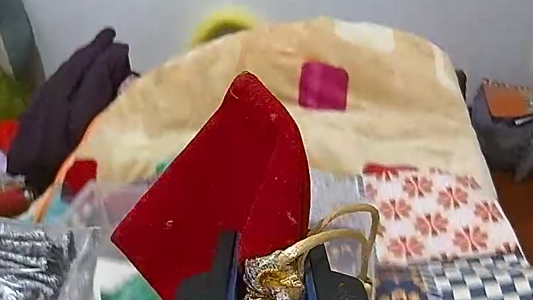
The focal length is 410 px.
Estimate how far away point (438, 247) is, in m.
0.42
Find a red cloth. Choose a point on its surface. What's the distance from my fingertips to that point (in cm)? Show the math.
Where the fingertips would meet: pixel (266, 258), depth ≈ 12.9 cm
Red cloth: pixel (240, 175), depth ≈ 13.5 cm
Ahead = object depth - fingertip depth = 13.5 - 12.9 = 0.6 cm
Right of the fingertips ≈ -0.8 cm
Down from the fingertips ≈ -2.6 cm
Total distance = √(ahead² + right² + down²) = √(0.6² + (-0.8)² + (-2.6)²) = 2.8 cm
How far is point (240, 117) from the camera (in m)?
0.14
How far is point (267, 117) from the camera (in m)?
0.14
